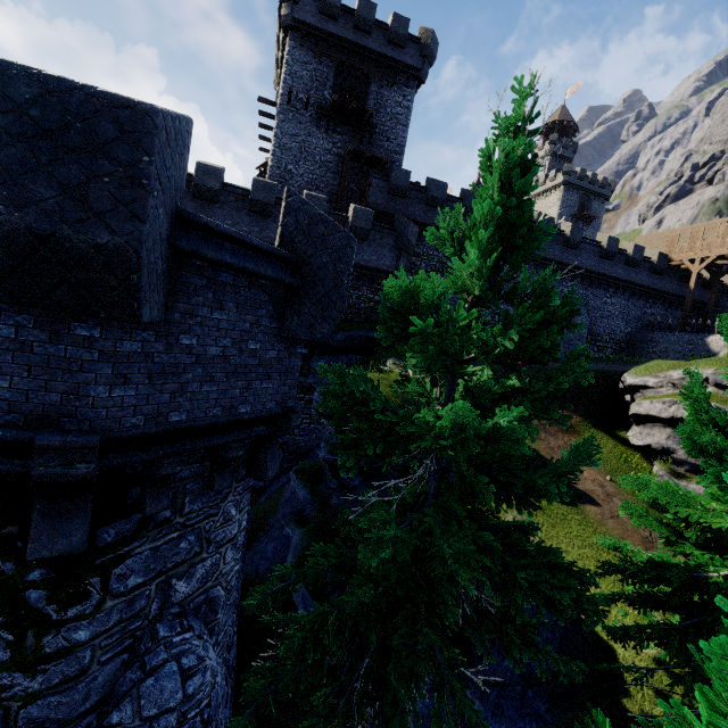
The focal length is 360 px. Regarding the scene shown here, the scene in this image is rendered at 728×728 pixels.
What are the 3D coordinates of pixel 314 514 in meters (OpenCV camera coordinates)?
(-2.08, 6.34, 15.31)

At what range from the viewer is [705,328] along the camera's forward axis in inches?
1257

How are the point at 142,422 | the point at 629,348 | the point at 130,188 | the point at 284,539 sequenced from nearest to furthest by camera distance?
the point at 130,188, the point at 142,422, the point at 284,539, the point at 629,348

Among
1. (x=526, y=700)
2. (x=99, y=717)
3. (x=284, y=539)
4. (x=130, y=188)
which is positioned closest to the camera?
(x=130, y=188)

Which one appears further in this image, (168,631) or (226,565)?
(226,565)

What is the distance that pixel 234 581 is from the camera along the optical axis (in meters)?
7.02

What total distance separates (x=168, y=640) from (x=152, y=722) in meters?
0.88

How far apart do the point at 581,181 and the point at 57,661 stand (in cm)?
8134

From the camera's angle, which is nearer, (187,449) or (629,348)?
(187,449)

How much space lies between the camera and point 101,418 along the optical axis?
3.77m

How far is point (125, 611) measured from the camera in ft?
16.3

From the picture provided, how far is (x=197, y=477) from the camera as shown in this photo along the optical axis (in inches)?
219

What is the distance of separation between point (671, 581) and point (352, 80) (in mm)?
33560

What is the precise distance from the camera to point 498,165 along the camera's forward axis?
5.20m

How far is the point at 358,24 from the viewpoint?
84.3 ft

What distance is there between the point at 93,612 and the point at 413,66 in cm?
3486

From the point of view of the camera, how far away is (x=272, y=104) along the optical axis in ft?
86.2

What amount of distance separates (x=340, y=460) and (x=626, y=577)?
5556mm

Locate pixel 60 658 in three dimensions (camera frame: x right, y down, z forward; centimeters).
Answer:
(-368, 357, 442)

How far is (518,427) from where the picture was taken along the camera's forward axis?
4.06m

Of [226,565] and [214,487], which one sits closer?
[214,487]

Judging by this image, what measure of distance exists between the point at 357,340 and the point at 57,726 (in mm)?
18040

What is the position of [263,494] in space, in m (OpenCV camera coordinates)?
(-6.25, 8.09, 22.61)
